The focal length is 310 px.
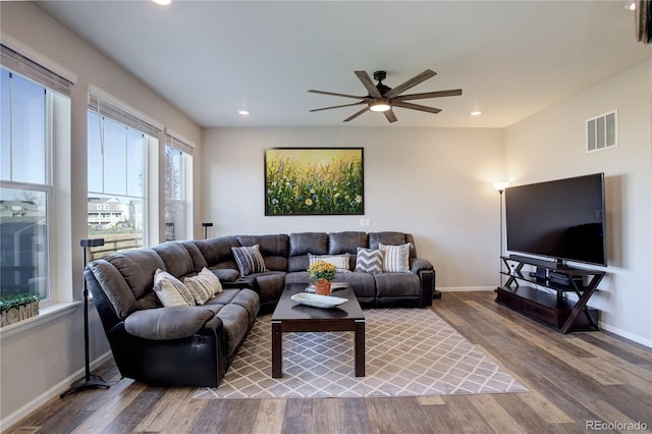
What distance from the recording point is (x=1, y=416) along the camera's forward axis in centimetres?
190

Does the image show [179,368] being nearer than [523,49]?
Yes

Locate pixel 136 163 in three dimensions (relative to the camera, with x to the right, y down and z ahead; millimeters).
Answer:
(-2204, -620, 3643)

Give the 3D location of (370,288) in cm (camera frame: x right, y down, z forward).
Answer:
(61, 99, 433)

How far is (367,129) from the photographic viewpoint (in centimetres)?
539

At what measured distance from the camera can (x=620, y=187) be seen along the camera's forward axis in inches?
132

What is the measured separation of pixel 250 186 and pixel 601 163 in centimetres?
481

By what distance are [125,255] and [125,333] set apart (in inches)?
26.2

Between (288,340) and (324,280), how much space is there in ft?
2.50

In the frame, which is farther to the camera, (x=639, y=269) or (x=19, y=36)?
(x=639, y=269)

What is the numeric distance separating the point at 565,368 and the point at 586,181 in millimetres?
2020

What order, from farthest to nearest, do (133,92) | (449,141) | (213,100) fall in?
(449,141)
(213,100)
(133,92)

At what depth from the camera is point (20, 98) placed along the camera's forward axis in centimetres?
224

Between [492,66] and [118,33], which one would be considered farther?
[492,66]

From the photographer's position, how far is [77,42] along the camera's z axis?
263 cm

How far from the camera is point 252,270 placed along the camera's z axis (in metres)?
4.52

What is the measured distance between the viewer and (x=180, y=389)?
2375 mm

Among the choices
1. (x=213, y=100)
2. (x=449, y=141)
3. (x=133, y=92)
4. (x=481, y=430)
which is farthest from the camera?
(x=449, y=141)

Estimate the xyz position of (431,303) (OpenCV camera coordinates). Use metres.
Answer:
(1.49, 1.22, 4.44)

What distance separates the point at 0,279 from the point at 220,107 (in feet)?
10.1

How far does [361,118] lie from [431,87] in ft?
4.51

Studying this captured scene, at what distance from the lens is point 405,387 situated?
2363 mm

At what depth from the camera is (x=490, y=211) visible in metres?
5.45
